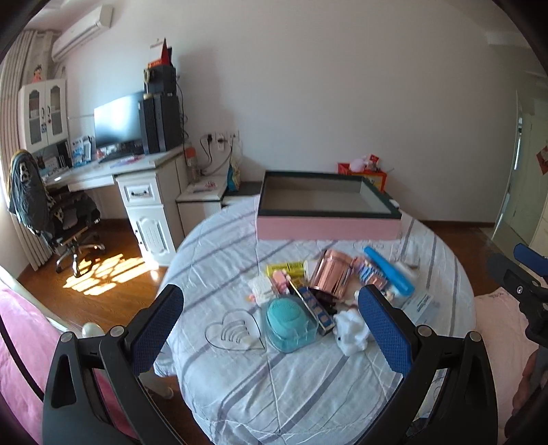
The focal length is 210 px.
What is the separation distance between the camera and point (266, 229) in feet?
1.24

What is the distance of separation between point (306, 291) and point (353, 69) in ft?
5.28

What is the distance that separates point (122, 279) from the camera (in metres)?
1.19

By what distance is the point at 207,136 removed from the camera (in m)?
1.39

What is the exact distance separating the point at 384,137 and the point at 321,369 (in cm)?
170.0

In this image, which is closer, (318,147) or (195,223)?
(195,223)

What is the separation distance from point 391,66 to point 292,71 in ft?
2.66

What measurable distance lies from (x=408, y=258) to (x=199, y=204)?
1173 mm

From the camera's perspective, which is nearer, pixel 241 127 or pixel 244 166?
pixel 241 127

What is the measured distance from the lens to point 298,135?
140.6 cm

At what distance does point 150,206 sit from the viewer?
1086 millimetres

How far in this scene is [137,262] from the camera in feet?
4.44

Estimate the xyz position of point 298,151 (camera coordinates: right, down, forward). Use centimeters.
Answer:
(21.7, -54.0, 146.9)

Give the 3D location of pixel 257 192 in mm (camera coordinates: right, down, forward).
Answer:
(-75, -217, 1387)

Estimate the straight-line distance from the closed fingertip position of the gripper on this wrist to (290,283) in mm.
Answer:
134

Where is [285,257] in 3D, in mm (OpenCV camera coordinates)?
(27, 52, 344)

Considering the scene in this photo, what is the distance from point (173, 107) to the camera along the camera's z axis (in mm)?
1134

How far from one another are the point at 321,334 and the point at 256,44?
1631 millimetres

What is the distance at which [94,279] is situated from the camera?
114.3 centimetres

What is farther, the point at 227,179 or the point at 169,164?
the point at 227,179

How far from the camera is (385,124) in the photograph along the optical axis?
1322mm

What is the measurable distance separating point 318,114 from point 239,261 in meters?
1.36

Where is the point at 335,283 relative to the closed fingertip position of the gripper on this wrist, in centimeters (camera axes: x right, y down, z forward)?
(7.9, 3.4, 10.3)

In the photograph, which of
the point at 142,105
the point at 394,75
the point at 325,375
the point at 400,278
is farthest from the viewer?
the point at 394,75

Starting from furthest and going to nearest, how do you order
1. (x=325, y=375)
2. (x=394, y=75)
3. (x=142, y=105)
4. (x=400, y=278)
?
1. (x=394, y=75)
2. (x=142, y=105)
3. (x=400, y=278)
4. (x=325, y=375)

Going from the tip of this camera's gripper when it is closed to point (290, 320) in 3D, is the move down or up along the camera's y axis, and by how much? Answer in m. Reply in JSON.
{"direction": "down", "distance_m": 0.067}

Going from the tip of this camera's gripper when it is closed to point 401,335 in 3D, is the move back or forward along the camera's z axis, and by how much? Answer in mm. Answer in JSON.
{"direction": "back", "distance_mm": 68}
